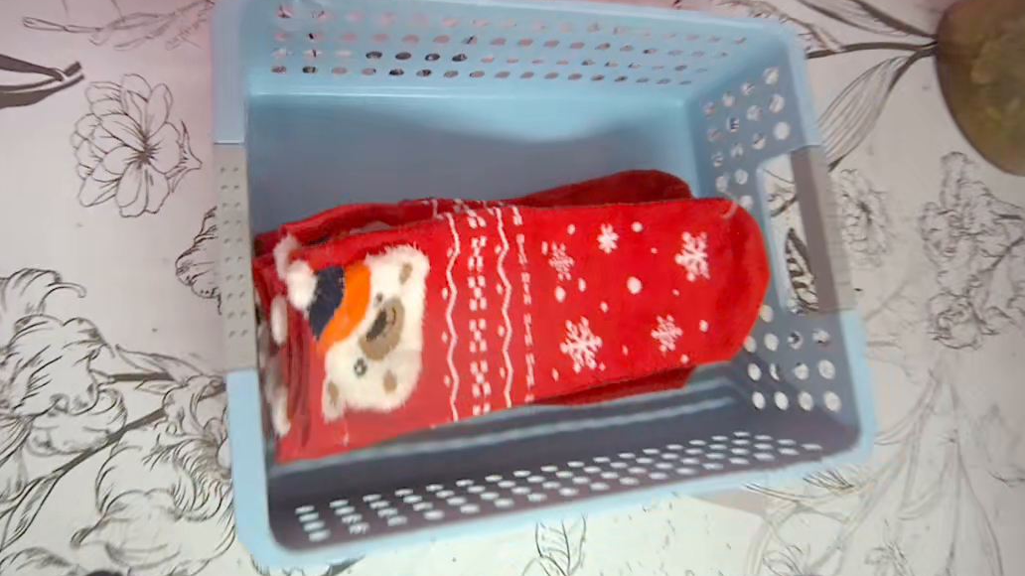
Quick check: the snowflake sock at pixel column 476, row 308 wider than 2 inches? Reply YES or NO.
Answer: YES.
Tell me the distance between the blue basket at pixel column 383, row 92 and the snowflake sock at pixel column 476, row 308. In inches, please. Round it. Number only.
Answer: 5
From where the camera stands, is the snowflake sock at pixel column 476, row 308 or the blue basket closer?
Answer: snowflake sock
